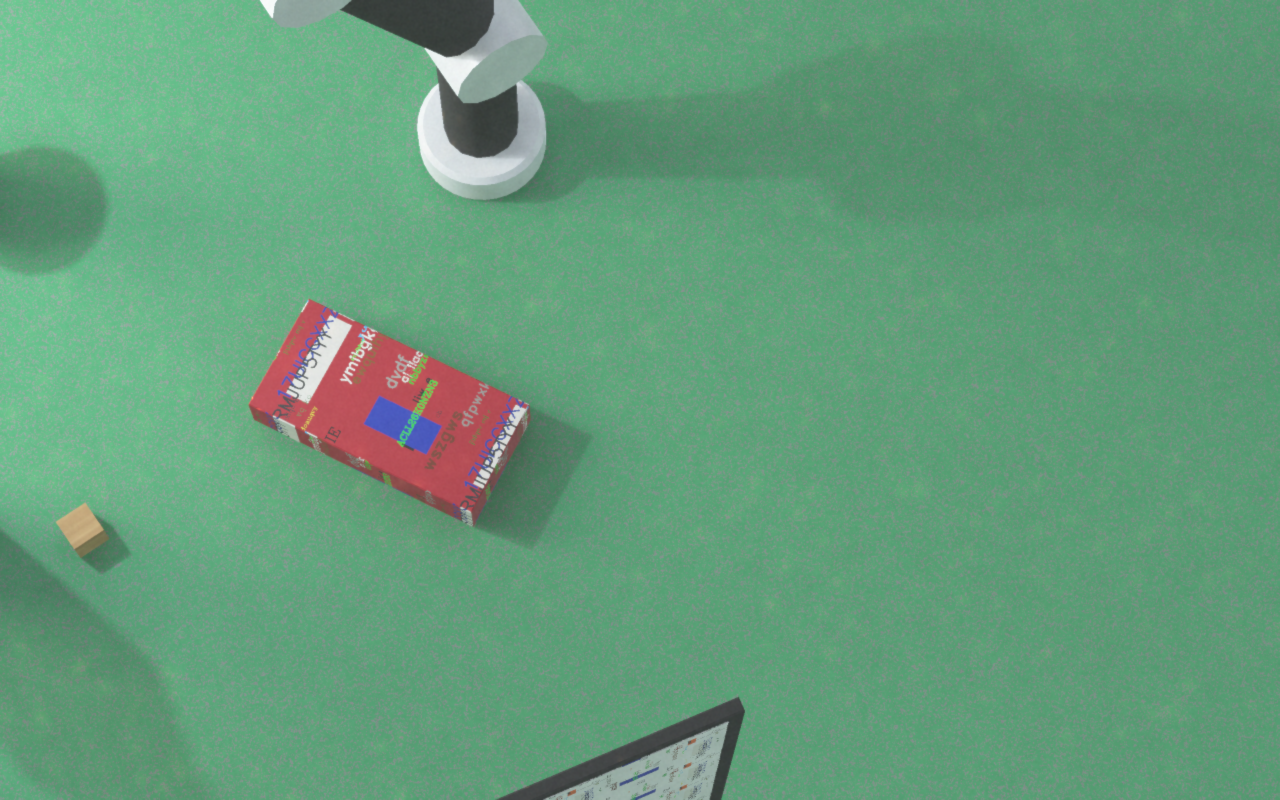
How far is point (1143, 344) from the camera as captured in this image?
1.919 meters

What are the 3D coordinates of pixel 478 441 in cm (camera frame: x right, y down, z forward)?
(-10.9, 2.8, 185.1)

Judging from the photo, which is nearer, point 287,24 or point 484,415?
point 287,24

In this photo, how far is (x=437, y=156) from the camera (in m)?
1.916

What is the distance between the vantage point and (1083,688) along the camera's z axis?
6.046 ft

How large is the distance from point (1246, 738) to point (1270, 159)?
421mm

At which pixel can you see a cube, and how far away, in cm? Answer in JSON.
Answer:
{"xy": [82, 530], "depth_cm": 184.0}

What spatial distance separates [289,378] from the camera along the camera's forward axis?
73.33 inches

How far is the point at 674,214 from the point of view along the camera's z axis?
1.943 metres

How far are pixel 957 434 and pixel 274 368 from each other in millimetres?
470

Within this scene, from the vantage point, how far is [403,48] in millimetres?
1979

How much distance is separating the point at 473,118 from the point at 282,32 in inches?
8.24

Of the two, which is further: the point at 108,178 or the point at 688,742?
the point at 108,178

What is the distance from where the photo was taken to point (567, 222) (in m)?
1.940

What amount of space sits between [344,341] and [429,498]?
0.403 ft

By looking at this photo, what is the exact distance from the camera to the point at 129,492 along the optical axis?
1873 millimetres

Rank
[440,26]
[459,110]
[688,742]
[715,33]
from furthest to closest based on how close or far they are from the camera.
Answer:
[715,33]
[459,110]
[440,26]
[688,742]

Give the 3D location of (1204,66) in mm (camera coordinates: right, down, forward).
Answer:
(408, -241, 1986)
